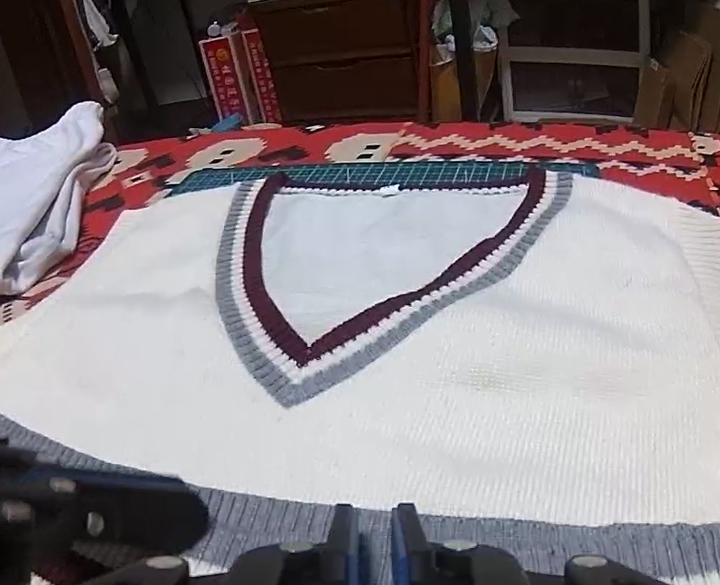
<question>Checking: how far is the brown wooden chest at [339, 56] from my camera right now? Reply in plain English.</question>
<answer>Roughly 161.9 centimeters from the viewpoint.</answer>
<question>From the camera, how far is the vest at [472, 361]? Reply in plain English.</question>
<answer>That's 21.8 centimeters.</answer>
<question>Looking at this photo, what's the depth of the spot at [205, 157]? Reply in plain English.</question>
<answer>48.9 centimeters, roughly.</answer>
<question>Guess how far the spot at [398, 369] is from the lens. Reply in plain English.</question>
<answer>About 22.2 centimeters.</answer>
<question>depth of the spot at [312, 396]
Reply in plain English.</question>
<answer>I'd estimate 21.7 centimeters.</answer>
<question>How far is it from the vest at [472, 361] over to the brown wooden chest at [339, 56]? Reply in plain English.</question>
<answer>About 157.4 centimeters.</answer>
<question>If I drew a straight line from the spot at [205, 157] to the spot at [283, 491], how long would it be? Reply in plain English.</question>
<answer>37.3 centimeters or so.</answer>
